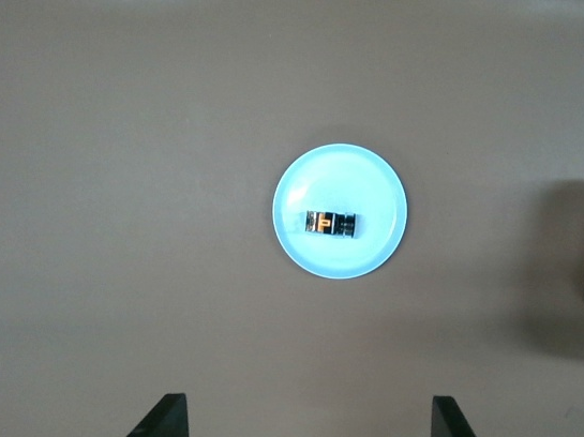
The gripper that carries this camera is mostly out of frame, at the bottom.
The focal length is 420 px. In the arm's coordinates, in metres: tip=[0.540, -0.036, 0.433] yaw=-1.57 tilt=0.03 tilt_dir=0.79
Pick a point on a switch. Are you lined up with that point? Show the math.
Switch: pixel (330, 224)
Where the gripper would land: (336, 284)
Gap right in the picture ≈ -0.005 m
Gap up in the picture ≈ 0.086 m
Picture right, in the arm's axes = (cos(yaw), sin(yaw)) = (cos(-1.57), sin(-1.57)) = (0.001, -1.000)
Picture up, in the arm's axes = (-sin(yaw), cos(yaw)) = (1.000, 0.001)
Move = gap right * picture right + gap up * picture up = -0.005 * (0.001, -1.000) + 0.086 * (1.000, 0.001) = (0.086, 0.005) m
Goal = tip + move = (0.540, -0.036) + (0.086, 0.005) = (0.626, -0.031) m
Distance to move = sqrt(0.086^2 + 0.005^2) = 0.086 m
Lined up (within 0.02 m)? 0.086 >= 0.02, so no
